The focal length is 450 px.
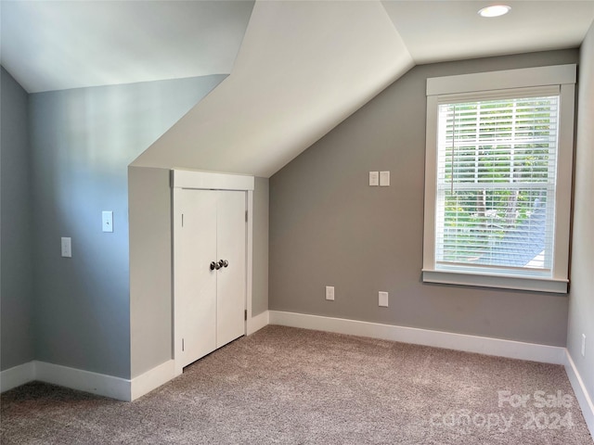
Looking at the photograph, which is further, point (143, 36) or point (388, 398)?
point (388, 398)

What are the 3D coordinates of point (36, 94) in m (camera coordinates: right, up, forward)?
(-1.61, 0.80, 2.80)

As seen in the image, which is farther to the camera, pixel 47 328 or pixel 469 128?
pixel 469 128

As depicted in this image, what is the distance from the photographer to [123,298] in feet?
8.63

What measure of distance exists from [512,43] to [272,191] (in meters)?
2.21

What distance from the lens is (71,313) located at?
2.82 metres

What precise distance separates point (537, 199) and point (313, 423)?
2.26 m

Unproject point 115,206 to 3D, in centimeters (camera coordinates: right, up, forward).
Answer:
(-104, 9, 259)

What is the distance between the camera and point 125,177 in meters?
2.56

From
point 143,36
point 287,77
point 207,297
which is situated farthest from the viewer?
point 207,297

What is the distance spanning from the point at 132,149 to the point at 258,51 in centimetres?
92

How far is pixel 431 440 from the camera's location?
2232mm

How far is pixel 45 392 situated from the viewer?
2740 mm

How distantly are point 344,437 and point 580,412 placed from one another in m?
1.35

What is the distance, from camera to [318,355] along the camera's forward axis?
3.40 m

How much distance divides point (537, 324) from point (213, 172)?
103 inches

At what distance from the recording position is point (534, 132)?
3.27 m

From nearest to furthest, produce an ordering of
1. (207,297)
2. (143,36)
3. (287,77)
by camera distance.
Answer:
(143,36) < (287,77) < (207,297)

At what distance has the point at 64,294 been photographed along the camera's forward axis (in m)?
2.82

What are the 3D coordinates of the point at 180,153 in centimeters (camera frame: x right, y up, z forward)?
(-71, 42, 276)

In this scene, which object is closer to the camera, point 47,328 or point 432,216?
point 47,328

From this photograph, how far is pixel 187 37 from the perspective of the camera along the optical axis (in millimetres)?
2139

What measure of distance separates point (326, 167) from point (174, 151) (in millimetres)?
1565
